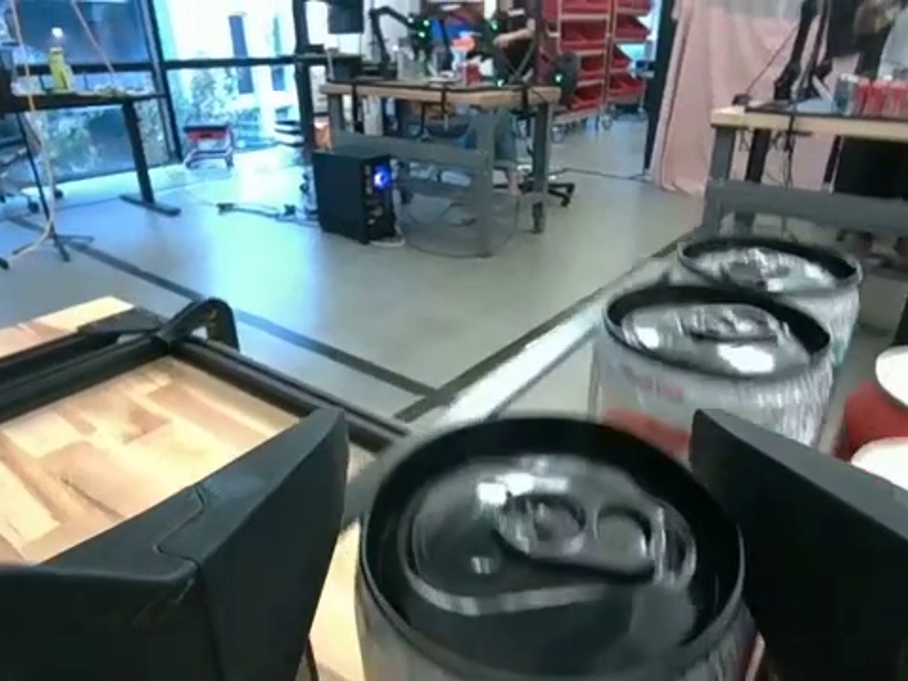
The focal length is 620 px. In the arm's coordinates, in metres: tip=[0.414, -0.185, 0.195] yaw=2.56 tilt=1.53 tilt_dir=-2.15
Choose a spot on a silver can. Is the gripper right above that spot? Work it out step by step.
Silver can: at (803, 273)
Spot straight below the gripper: (535, 439)
Offset right in the picture ≈ 0.090 m
Offset up in the picture ≈ 0.088 m
Picture right, in the arm's axes = (cos(yaw), sin(yaw)) = (cos(2.56), sin(2.56)) = (-0.836, 0.549)
Picture up, in the arm's axes = (-sin(yaw), cos(yaw)) = (-0.549, -0.836)
Move = offset right × picture right + offset up × picture up = 0.090 × (-0.836, 0.549) + 0.088 × (-0.549, -0.836) = (-0.124, -0.024) m
Goal = tip + move = (0.414, -0.185) + (-0.124, -0.024) = (0.290, -0.209) m
Length of the move = √((-0.124)² + (-0.024)²) = 0.126 m
Lined up (within 0.02 m)? 0.126 ≥ 0.02, so no
